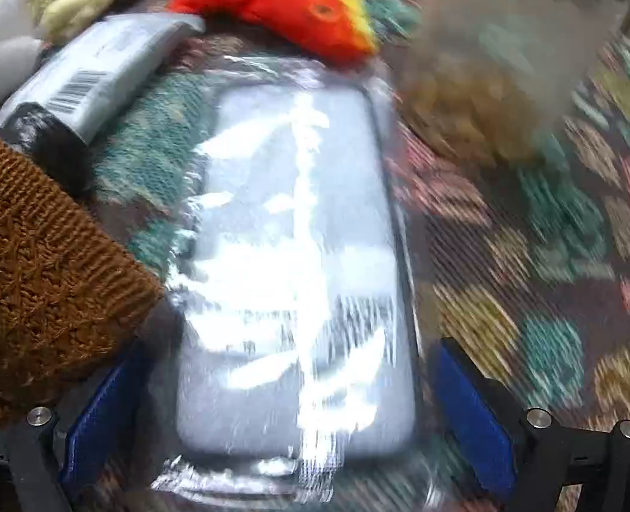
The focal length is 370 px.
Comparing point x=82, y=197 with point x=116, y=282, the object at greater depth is point x=82, y=197.
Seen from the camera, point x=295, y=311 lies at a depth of 12 cm.
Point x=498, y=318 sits 13 cm from the camera.
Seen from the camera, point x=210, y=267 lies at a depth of 13 cm.
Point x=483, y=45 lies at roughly 11 cm from the camera.
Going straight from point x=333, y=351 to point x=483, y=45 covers 12 cm.
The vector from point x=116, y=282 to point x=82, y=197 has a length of 9 cm.
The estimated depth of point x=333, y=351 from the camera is 12 cm.
